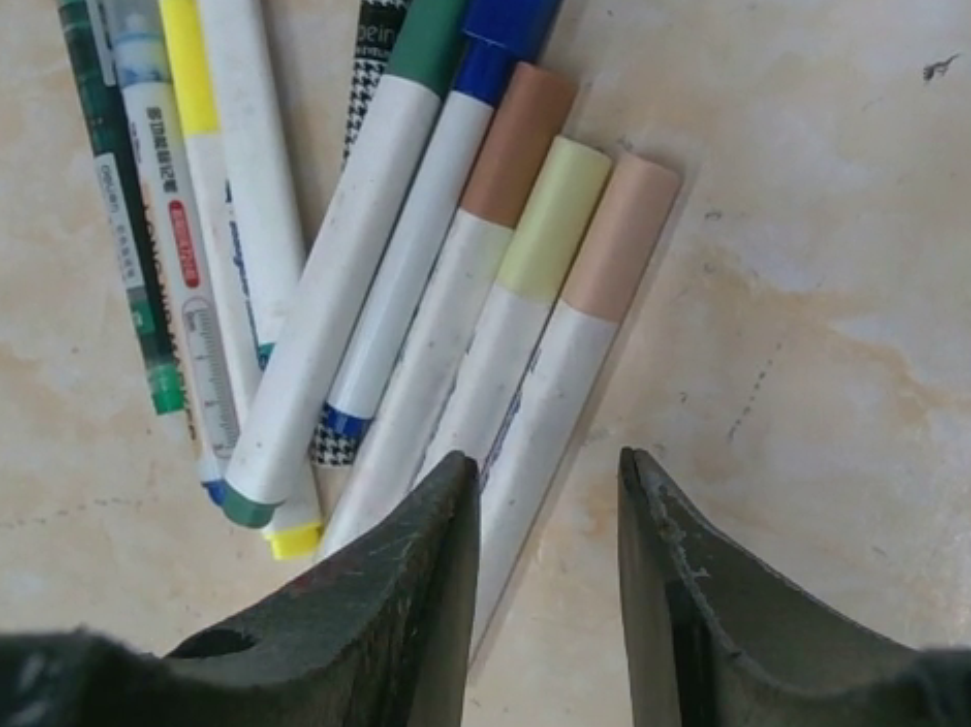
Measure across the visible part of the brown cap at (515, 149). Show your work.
True size ≈ 3.1 cm
Edge pixels: (484, 220), (550, 72)
Apparent size = √((550 − 484)² + (220 − 72)²) = 162 px
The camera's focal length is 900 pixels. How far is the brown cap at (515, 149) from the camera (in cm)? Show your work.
Distance = focal length × true size ÷ apparent size = 900 × 3.1 ÷ 162 = 17.2 cm
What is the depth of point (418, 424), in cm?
18.4
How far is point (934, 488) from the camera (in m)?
0.17
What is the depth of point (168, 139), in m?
0.19
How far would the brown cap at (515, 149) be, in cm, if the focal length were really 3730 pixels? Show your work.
Distance = focal length × true size ÷ apparent size = 3730 × 3.1 ÷ 162 = 71.4 cm
